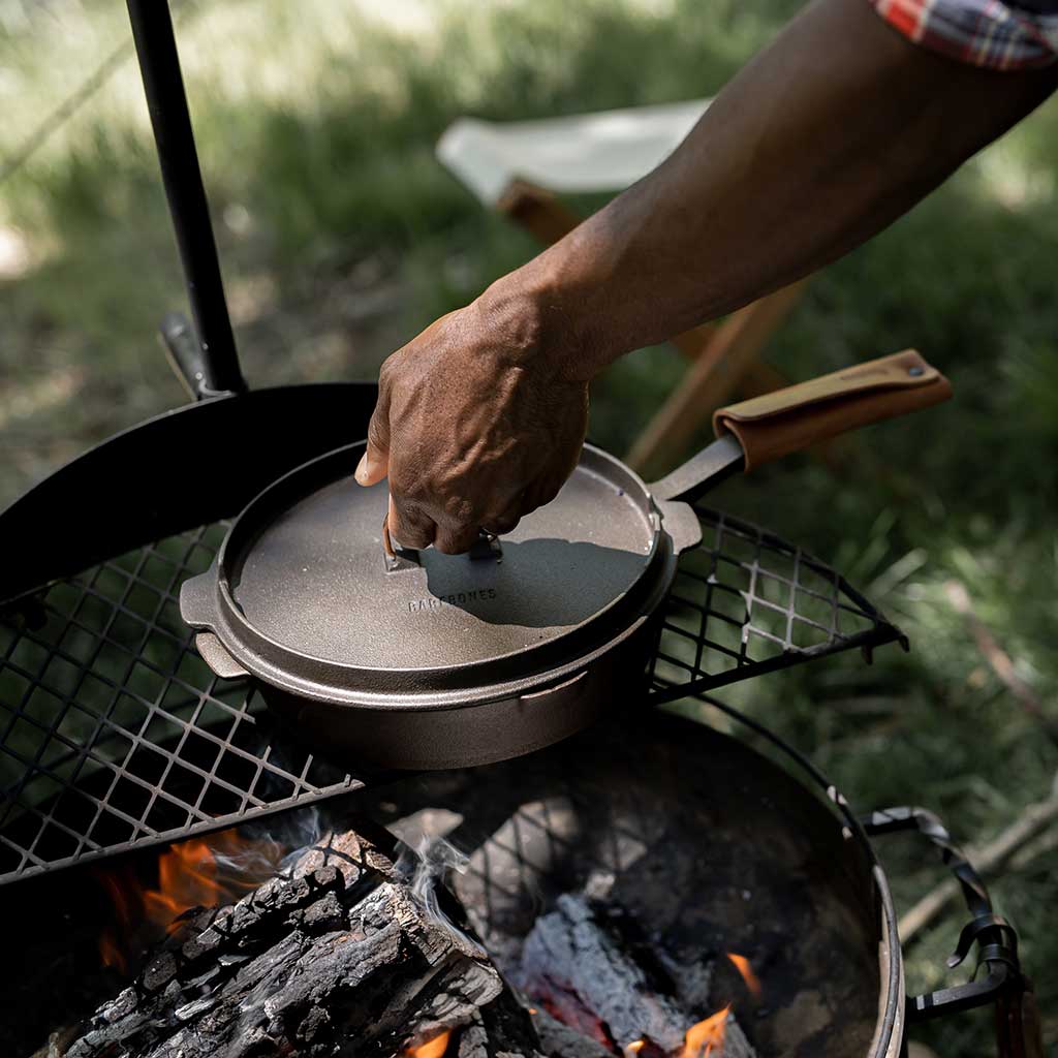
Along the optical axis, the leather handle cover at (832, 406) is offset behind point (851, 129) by 22.5 centimetres.
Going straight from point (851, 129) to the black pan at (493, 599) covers 30.8 centimetres.
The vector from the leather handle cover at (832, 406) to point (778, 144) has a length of 24.5 centimetres.
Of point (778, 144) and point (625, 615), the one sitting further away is point (625, 615).
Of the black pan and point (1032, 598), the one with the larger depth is point (1032, 598).
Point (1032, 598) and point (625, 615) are 65.9 centimetres apart.
